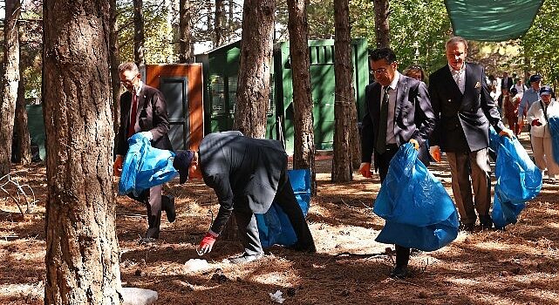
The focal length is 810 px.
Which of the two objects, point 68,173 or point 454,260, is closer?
point 68,173

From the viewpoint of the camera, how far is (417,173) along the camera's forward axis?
5891 millimetres

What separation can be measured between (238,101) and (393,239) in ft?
7.31

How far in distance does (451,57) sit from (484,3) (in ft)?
17.0

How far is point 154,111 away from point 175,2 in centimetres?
1768

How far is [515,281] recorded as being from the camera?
5.79 m

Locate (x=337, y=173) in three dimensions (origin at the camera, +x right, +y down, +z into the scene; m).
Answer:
(0.92, 0.34, 12.77)

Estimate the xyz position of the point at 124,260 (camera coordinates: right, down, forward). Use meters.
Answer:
(-1.30, 0.91, 6.78)

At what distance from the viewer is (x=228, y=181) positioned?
5992 millimetres

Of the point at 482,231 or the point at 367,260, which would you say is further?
the point at 482,231

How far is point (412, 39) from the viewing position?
31.7m

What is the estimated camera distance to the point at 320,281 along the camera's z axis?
5.96 m

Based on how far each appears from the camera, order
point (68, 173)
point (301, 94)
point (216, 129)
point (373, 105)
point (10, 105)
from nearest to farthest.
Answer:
point (68, 173), point (373, 105), point (301, 94), point (10, 105), point (216, 129)

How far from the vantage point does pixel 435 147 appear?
7.39 meters

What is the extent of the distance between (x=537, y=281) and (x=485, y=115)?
2.39 m

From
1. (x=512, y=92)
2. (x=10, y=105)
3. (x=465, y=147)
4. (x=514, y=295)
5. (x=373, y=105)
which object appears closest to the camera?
(x=514, y=295)

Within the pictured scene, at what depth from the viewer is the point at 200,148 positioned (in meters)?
5.88

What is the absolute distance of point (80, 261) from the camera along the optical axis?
4.11 metres

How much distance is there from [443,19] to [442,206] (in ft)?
89.8

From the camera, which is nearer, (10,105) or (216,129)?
(10,105)

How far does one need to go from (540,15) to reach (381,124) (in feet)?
74.9

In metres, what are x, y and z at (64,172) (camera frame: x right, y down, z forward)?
(-1.07, 0.10, 4.03)

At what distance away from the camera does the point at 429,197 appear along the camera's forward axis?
19.2 ft
